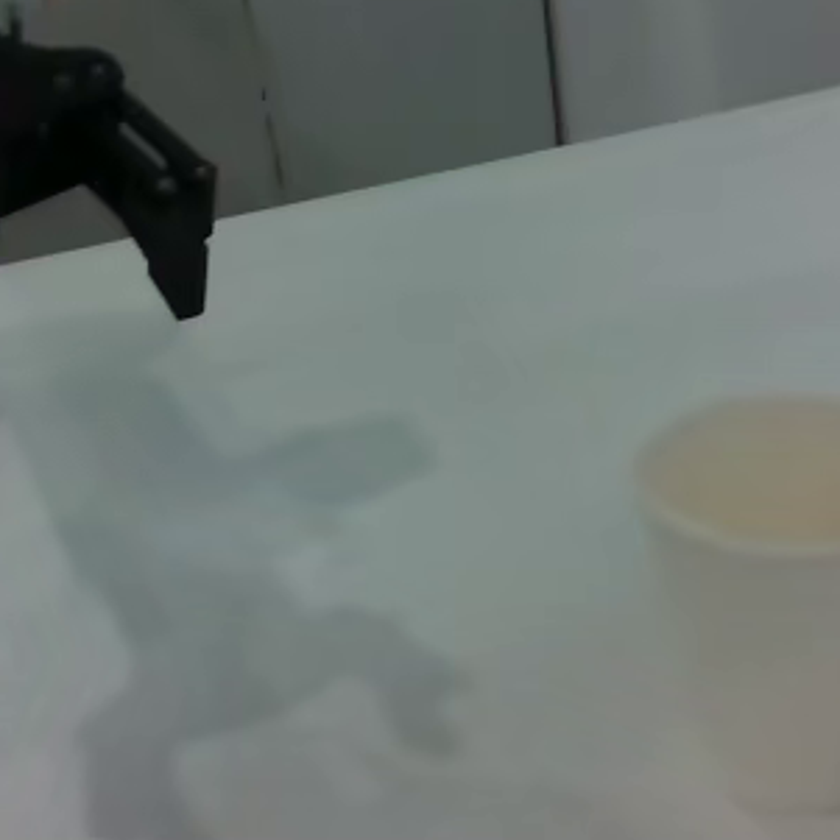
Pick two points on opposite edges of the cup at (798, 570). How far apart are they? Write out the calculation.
Real span ≈ 10.3 cm
Endpoints: (798, 397), (798, 810)
Span in pixels = 810 − 397 = 413 px
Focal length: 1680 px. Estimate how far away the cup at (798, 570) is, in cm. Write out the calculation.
Depth = focal length × real span ÷ span in pixels = 1680 × 10.3 ÷ 413 = 41.9 cm
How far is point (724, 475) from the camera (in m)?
0.427
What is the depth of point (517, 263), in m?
0.735
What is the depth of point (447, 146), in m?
2.193
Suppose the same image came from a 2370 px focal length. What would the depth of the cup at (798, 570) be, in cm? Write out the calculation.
Depth = focal length × real span ÷ span in pixels = 2370 × 10.3 ÷ 413 = 59.1 cm
